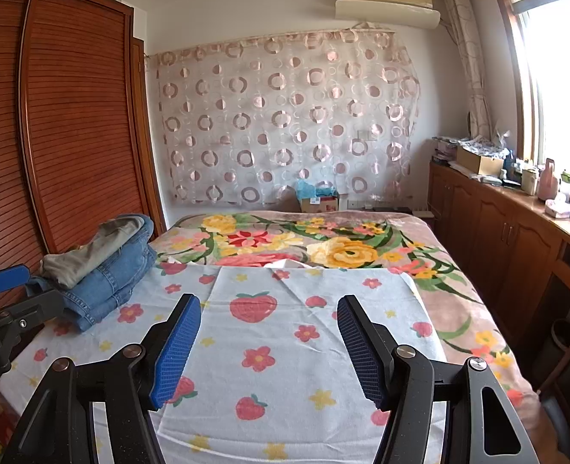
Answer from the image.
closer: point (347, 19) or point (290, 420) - Point (290, 420)
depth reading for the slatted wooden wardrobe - 81.1 cm
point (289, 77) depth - 196.8 cm
